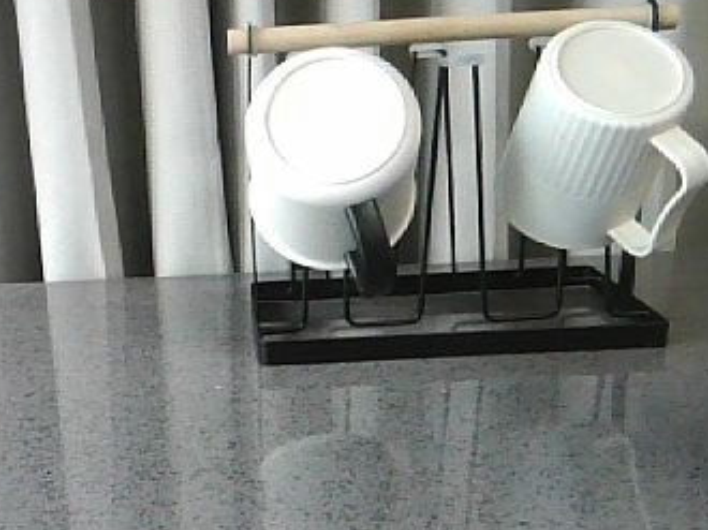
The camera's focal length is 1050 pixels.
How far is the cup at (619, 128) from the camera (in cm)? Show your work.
Actual size: about 11.4 cm
Edges: (573, 249), (656, 35)
Apparent size = sqrt((656 - 573)^2 + (249 - 35)^2) = 230 px
Depth = focal length * actual size / apparent size = 1050 * 11.4 / 230 = 52.0 cm
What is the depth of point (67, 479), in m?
0.450
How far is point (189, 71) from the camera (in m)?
0.713
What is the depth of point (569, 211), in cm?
55.2
